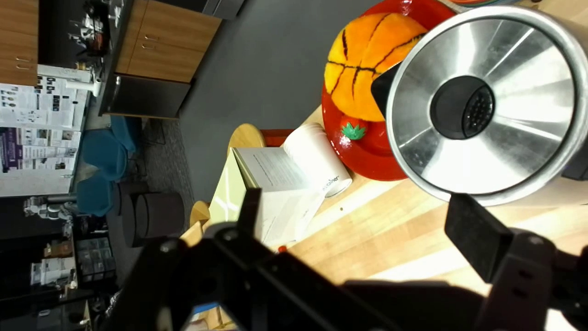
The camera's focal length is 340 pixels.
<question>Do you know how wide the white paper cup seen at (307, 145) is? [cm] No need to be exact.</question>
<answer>roughly 6 cm</answer>
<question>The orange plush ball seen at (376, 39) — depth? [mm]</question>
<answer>Roughly 408 mm.</answer>
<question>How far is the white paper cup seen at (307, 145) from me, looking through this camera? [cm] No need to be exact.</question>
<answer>56 cm, roughly.</answer>
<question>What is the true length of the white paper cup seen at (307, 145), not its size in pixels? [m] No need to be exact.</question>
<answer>0.13 m, roughly.</answer>
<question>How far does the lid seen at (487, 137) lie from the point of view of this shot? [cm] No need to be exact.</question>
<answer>19 cm from the camera.</answer>
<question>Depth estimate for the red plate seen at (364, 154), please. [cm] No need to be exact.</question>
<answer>It's roughly 53 cm from the lens.</answer>
